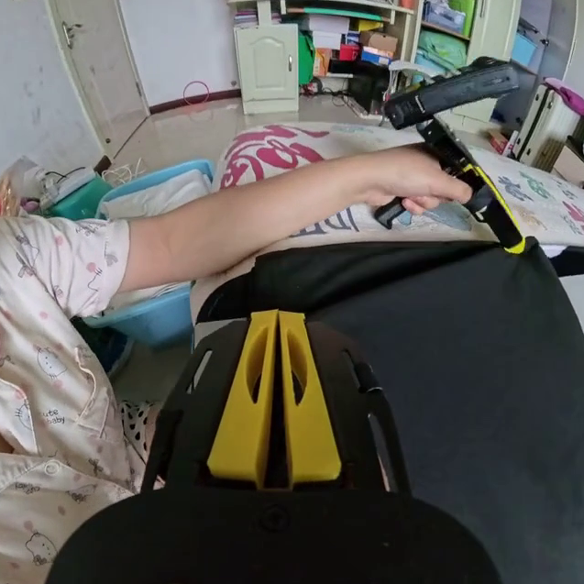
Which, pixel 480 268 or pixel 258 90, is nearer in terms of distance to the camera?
pixel 480 268

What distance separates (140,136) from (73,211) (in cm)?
133.7

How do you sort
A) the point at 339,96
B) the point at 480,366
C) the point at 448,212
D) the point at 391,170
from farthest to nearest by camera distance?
the point at 339,96
the point at 448,212
the point at 391,170
the point at 480,366

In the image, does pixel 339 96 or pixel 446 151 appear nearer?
pixel 446 151

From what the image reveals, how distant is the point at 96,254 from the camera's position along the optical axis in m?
0.209

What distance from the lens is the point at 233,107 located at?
180.5cm

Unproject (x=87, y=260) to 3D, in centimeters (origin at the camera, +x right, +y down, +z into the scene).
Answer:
(-19.8, -3.6, 20.5)

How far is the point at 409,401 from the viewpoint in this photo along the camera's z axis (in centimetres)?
15.2

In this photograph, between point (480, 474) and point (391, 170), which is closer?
point (480, 474)

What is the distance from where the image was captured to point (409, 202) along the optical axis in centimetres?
23.7

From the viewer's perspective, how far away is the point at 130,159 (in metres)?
1.459

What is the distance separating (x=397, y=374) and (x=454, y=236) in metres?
0.189

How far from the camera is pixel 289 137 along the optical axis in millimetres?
371

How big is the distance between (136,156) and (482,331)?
2.036m

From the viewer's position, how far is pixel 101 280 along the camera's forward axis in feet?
0.705

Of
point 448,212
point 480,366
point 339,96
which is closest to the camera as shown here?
point 480,366

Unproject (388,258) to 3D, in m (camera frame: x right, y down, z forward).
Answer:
(0.085, -0.030, 0.220)

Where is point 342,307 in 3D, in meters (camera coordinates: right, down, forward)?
(0.037, 0.011, 0.190)

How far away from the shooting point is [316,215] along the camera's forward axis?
0.236 metres

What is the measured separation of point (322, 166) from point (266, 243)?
0.290ft

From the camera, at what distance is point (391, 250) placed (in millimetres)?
225

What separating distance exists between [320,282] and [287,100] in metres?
1.974

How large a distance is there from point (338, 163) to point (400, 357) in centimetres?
17.2
